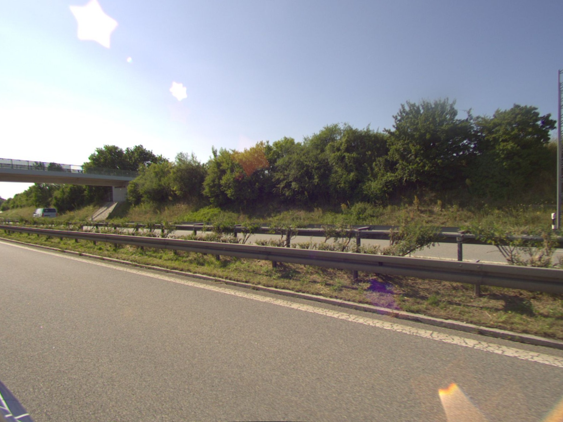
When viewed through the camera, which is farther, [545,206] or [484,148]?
[484,148]

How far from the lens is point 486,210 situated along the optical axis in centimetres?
2028

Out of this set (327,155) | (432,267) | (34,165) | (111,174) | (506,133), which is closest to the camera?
(432,267)

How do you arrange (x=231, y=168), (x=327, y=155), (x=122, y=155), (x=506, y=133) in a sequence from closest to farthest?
(x=506, y=133)
(x=327, y=155)
(x=231, y=168)
(x=122, y=155)

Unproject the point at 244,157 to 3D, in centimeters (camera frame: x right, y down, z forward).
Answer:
(-365, -509, 3403)

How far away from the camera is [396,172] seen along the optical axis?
2393 cm

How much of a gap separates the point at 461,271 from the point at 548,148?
1995cm

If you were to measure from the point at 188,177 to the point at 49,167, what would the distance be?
20.4 m

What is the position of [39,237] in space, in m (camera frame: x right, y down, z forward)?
(-13.35, 1.42, 19.00)

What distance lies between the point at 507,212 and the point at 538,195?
81.6 inches

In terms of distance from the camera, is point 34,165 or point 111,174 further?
point 111,174

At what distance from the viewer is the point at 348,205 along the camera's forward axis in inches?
1056

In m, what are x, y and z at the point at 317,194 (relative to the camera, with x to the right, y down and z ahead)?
(2.98, -1.36, 29.42)

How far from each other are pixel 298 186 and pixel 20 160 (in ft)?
120

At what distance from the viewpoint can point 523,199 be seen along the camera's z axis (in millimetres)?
19831

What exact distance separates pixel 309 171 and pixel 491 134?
12.8 m

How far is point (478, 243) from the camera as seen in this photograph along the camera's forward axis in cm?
648

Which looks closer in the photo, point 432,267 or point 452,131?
point 432,267

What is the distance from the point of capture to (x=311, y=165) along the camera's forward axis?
93.6 ft

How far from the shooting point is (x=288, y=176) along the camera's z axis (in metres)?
31.2

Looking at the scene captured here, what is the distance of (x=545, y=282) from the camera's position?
4.44m

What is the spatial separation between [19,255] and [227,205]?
23.6 m

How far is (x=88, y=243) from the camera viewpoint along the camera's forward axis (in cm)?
1461
